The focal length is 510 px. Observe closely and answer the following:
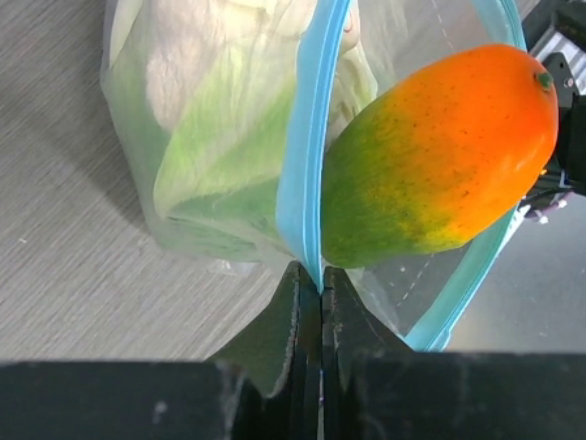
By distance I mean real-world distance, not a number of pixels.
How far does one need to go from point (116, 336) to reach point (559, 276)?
0.503 metres

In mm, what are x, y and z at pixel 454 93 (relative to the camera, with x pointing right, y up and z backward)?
(53, 41, -162)

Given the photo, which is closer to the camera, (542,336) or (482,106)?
(482,106)

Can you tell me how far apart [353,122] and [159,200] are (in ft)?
0.263

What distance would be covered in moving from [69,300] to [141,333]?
5.4 centimetres

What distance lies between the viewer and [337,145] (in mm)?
200

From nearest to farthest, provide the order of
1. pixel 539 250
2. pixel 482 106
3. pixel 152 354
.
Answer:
pixel 482 106
pixel 152 354
pixel 539 250

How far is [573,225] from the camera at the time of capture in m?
0.594

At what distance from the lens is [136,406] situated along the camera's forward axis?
0.033m

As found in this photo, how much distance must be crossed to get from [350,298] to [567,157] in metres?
0.386

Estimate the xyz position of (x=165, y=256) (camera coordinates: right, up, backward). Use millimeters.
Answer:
(-89, -25, -367)

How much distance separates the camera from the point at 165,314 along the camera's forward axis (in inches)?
14.77

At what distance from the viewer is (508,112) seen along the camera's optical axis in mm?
155

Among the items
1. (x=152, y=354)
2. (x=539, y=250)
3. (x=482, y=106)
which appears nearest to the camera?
(x=482, y=106)

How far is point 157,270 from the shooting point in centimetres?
36.6

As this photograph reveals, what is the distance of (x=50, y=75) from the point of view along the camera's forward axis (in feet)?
1.026

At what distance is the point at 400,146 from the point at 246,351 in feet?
0.350

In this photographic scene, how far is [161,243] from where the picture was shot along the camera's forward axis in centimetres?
35.1

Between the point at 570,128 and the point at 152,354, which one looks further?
the point at 570,128

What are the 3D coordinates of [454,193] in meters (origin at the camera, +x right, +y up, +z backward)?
(0.053, 0.008, -0.163)

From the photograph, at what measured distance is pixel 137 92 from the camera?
202 millimetres

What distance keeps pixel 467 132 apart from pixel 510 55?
0.031 meters
